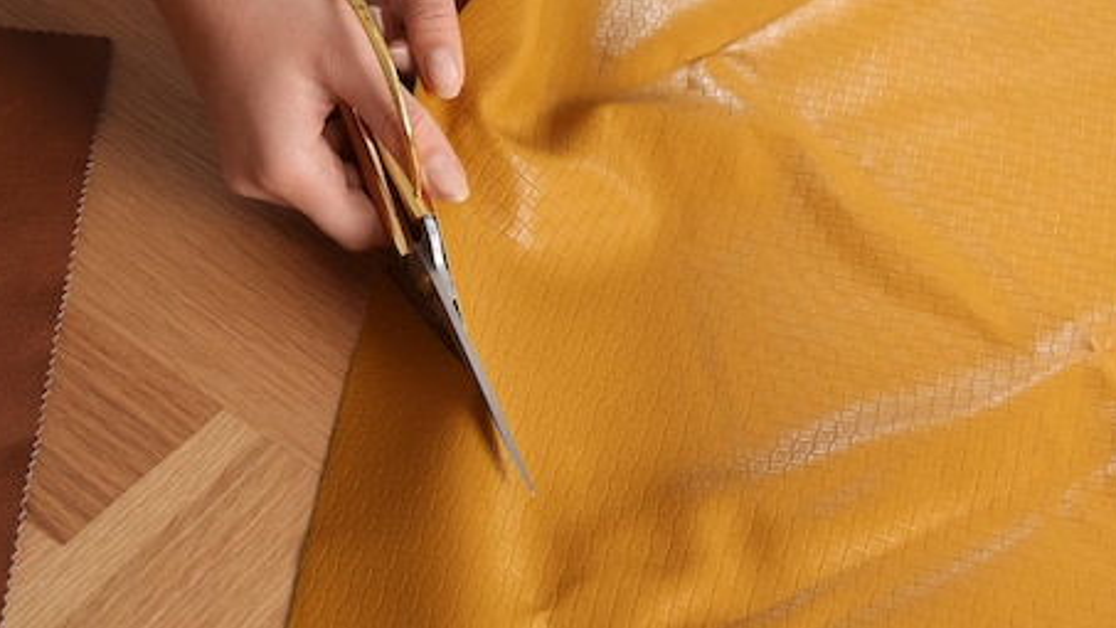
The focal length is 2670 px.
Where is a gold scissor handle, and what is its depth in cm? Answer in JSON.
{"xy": [370, 146], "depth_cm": 95.5}
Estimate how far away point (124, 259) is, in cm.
101.7
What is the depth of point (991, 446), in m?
0.935
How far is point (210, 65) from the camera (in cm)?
100.6
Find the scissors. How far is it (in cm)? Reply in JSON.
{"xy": [412, 220], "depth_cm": 93.4}
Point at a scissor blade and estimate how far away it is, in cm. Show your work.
Position in the image: (476, 365)
Opposite edges: (432, 267), (533, 493)
Size in the image = √((533 - 432)² + (493 - 267)²) = 248 px
Real size ≈ 8.5 cm
Depth = focal length × real size / size in the image = 2670 × 8.5 / 248 = 91.5 cm
